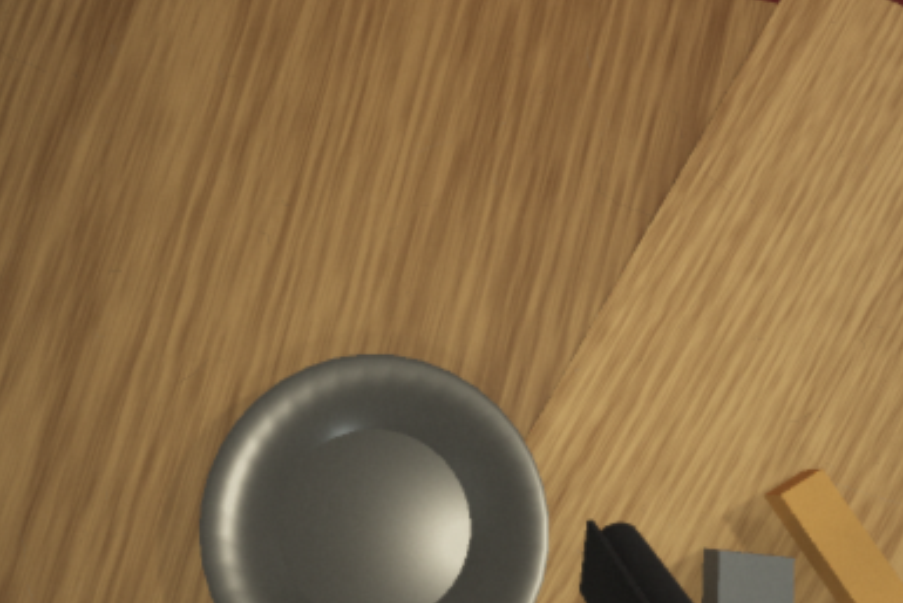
The block seen at 838,545 sits 14.4 inches from the gripper's fingertips.
The plate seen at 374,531 sits 11.7 inches from the gripper's fingertips.
Point 26,456 sits 13.8 inches from the gripper's fingertips.
